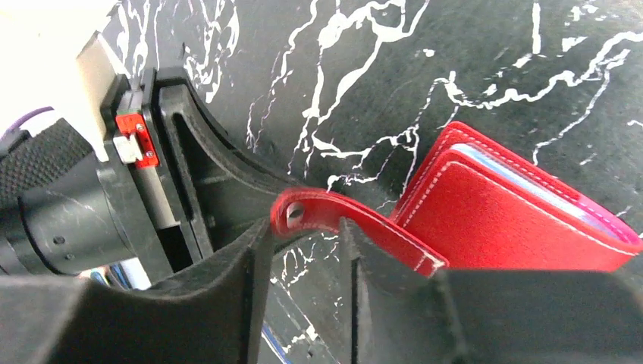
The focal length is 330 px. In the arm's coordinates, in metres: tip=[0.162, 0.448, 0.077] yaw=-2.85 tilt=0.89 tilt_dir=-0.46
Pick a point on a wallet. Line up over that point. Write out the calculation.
Wallet: pixel (487, 215)
Where the gripper would land: (373, 193)
Offset right in the picture ≈ 0.066 m
Offset up in the picture ≈ 0.011 m (as if seen from straight overhead; perspective puts the point's pixel below the landing spot)
Picture right, in the arm's axes = (cos(yaw), sin(yaw)) = (cos(-2.85), sin(-2.85)) = (-0.958, -0.287)
Picture up, in the arm's axes = (-sin(yaw), cos(yaw)) = (0.287, -0.958)
Move = offset right · picture right + offset up · picture up = 0.066 · (-0.958, -0.287) + 0.011 · (0.287, -0.958) = (-0.060, -0.029) m
Target = tip + move = (0.162, 0.448) + (-0.060, -0.029) = (0.102, 0.419) m
Distance to move = √((-0.060)² + (-0.029)²) = 0.067 m
Lined up already (within 0.02 m)? 0.067 ≥ 0.02, so no
